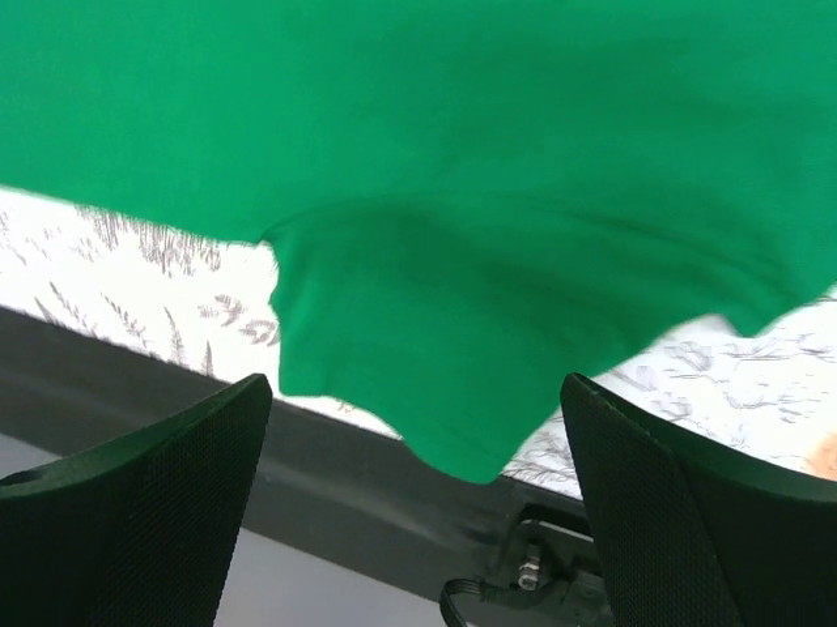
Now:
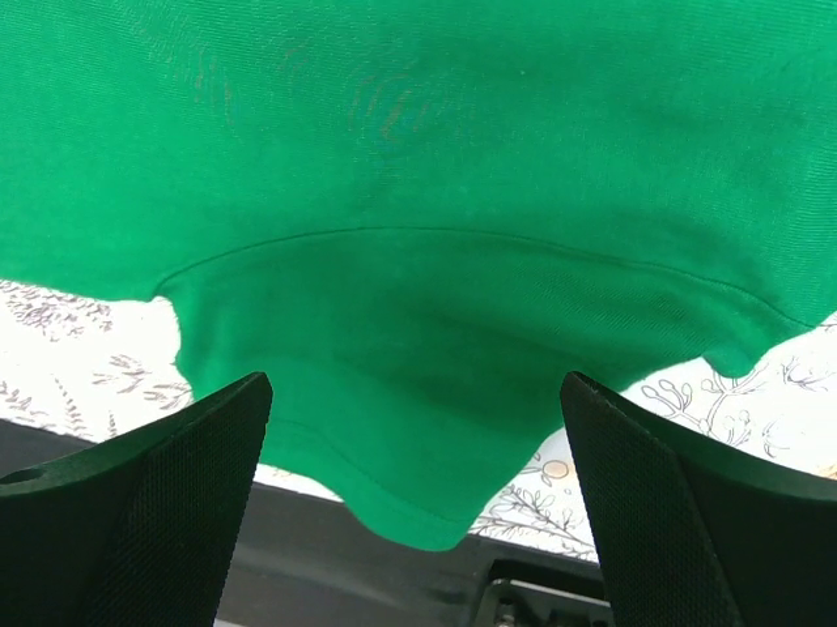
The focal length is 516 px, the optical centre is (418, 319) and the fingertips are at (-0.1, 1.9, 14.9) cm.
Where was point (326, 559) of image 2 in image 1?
[376, 491]
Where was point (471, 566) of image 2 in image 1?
[504, 507]
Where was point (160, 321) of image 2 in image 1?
[258, 267]
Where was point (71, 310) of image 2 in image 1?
[188, 253]
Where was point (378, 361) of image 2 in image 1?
[440, 308]
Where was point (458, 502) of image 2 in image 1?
[497, 438]
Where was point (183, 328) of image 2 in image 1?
[279, 271]
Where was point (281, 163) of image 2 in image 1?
[374, 136]
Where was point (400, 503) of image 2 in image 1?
[446, 438]
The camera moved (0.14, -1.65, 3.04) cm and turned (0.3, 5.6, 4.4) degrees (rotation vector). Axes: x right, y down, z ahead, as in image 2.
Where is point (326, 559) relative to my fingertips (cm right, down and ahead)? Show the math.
Match in image 1: (376, 491)
Lens distortion: small
Without the rotation = (376, 491) rotated by (-0.3, -5.6, -4.4) degrees = (338, 501)
Shift in y = 501 − 559 = -58 px
Pixels from centre = 501 − 319 = 182 px
Depth = (focal length × move down − pixels from centre × move ahead) ÷ shift = (516 × (-1.65) − 182 × 3.04) ÷ (-58) = (-851.4 − 553.28) ÷ (-58) = -1404.68 ÷ (-58) = 24.2 cm
Right of the camera ≈ -4.4 cm
Down from the camera ≈ 11.4 cm
Offset = (right, down, depth) − fingertips = (-4.4, 11.4, 24.2) − (-0.1, 1.9, 14.9) = (-4.3, 9.5, 9.3) cm
Would the fingertips close on that exact spot? no
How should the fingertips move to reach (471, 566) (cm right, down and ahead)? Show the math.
Match in image 1: (504, 507)
Lens distortion: small
Without the rotation = (504, 507) rotated by (-0.3, -5.6, -4.4) degrees = (467, 502)
Shift in y = 502 − 566 = -64 px
Pixels from centre = 502 − 319 = 183 px
Depth = (focal length × move down − pixels from centre × move ahead) ÷ shift = (516 × (-1.65) − 183 × 3.04) ÷ (-64) = (-851.4 − 556.32) ÷ (-64) = -1407.72 ÷ (-64) = 22.0 cm
Right of the camera = (x − centre x) × depth ÷ focal length = (471 − 418) × 22.0 ÷ 516 = 2.3 cm
Down from the camera = (y − centre y) × depth ÷ focal length = (566 − 319) × 22.0 ÷ 516 = 10.5 cm
Offset = (right, down, depth) − fingertips = (2.3, 10.5, 22.0) − (-0.1, 1.9, 14.9) = (2.4, 8.6, 7.1) cm
Would the fingertips close on that exact spot? no
